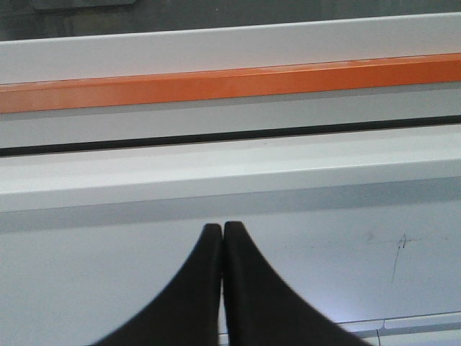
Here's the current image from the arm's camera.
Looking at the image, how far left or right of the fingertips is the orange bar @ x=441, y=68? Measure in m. 0.200 m to the right.
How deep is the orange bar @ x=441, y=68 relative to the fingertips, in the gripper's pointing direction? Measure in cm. Roughly 22.4 cm.
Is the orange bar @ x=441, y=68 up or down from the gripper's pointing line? Up.
